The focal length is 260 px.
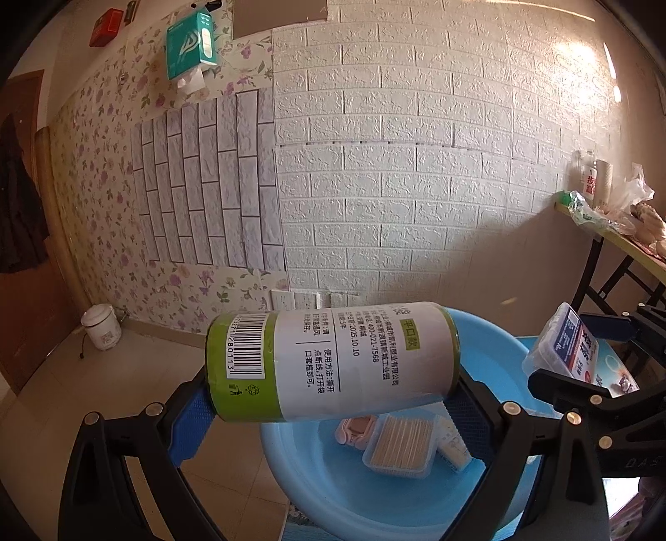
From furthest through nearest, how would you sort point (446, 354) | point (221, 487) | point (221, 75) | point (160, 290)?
1. point (160, 290)
2. point (221, 487)
3. point (221, 75)
4. point (446, 354)

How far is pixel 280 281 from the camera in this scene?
2.821 ft

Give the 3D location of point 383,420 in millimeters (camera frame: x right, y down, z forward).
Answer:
(49, 132, 216)

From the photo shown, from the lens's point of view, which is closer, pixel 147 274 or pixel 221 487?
pixel 221 487

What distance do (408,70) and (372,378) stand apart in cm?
73.6

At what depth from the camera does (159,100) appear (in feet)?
1.874

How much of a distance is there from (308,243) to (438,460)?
67.9cm

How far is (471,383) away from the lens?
81 millimetres

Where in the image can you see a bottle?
[589,179]

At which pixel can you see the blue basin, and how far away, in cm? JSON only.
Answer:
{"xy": [491, 354], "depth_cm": 22.9}

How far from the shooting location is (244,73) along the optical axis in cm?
52.9

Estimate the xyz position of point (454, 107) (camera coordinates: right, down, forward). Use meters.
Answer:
(0.327, -0.469, 0.508)

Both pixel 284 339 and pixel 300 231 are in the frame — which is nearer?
pixel 284 339

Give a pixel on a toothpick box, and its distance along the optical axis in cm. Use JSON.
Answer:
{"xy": [402, 445], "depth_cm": 18.8}

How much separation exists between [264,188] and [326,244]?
25.5cm

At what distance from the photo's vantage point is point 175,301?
1.002 m

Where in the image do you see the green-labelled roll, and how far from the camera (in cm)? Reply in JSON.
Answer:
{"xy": [333, 362], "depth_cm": 8.2}

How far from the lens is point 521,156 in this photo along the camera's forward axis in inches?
20.72

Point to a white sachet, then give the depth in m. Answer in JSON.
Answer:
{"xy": [452, 445], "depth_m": 0.188}

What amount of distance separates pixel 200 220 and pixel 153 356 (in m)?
0.794

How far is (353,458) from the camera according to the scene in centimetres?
20.1

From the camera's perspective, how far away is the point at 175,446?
2.20 inches
